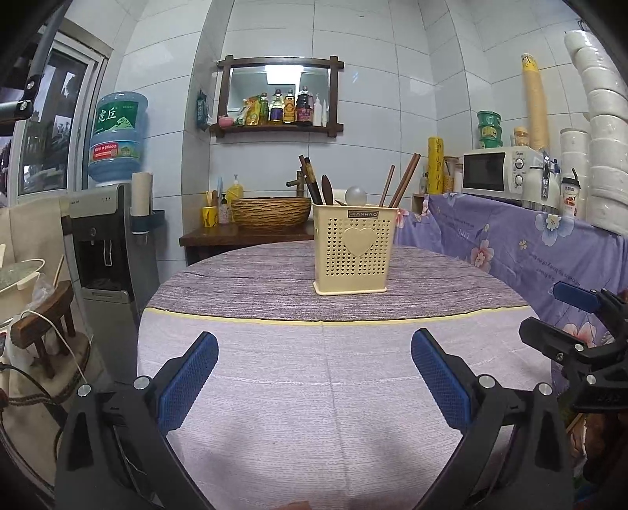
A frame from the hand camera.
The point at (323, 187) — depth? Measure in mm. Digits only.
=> 361
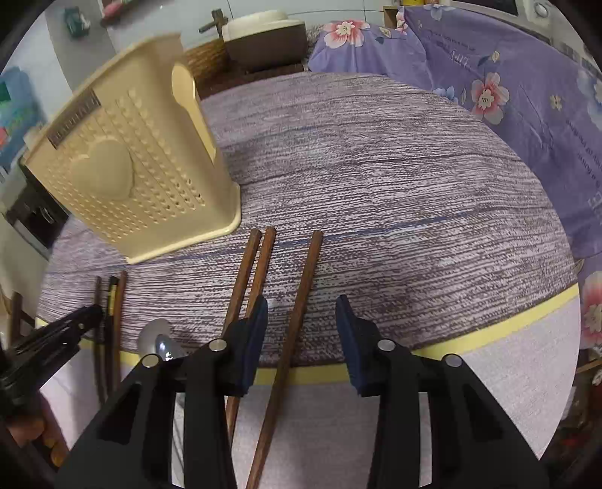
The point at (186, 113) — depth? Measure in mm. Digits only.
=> 108
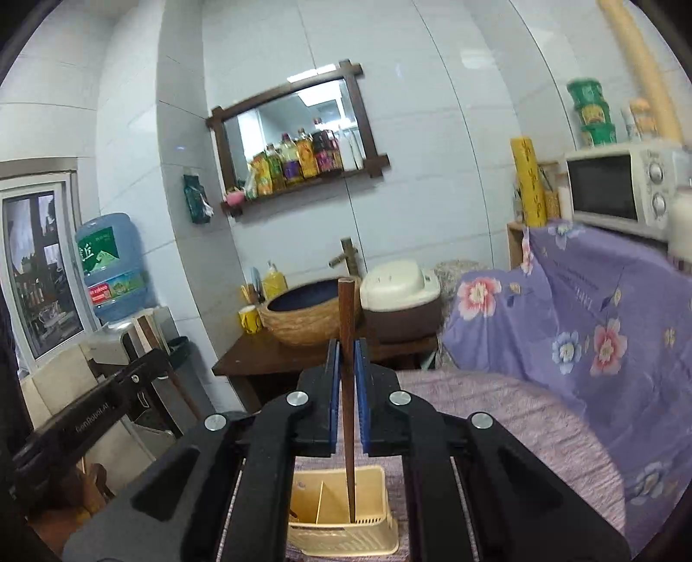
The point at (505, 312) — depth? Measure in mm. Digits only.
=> 656
